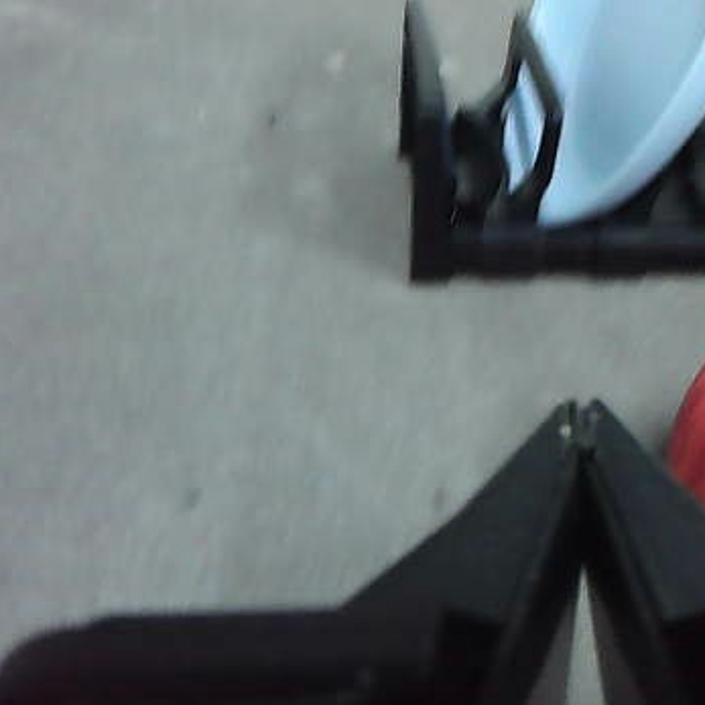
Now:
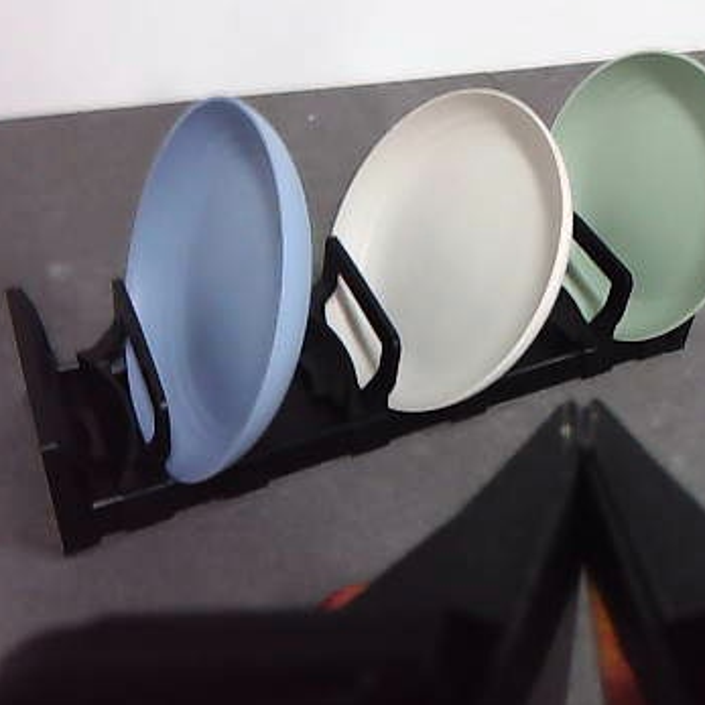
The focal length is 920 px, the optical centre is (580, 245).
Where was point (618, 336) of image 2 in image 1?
out of view
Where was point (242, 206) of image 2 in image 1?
out of view
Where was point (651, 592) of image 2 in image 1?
on the gripper
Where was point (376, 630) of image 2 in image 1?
on the gripper
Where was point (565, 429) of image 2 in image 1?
on the gripper
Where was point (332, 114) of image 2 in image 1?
out of view
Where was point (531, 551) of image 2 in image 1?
on the gripper
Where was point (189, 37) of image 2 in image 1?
out of view
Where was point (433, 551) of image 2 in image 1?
on the gripper
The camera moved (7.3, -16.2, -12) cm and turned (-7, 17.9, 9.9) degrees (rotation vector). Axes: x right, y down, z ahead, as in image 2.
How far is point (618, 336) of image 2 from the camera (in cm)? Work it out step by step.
Match in image 1: out of view, so can't triangulate
Estimated depth ≈ 62.7 cm
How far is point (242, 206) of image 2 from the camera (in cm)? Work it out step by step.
Match in image 1: out of view, so can't triangulate
Estimated depth ≈ 50.5 cm
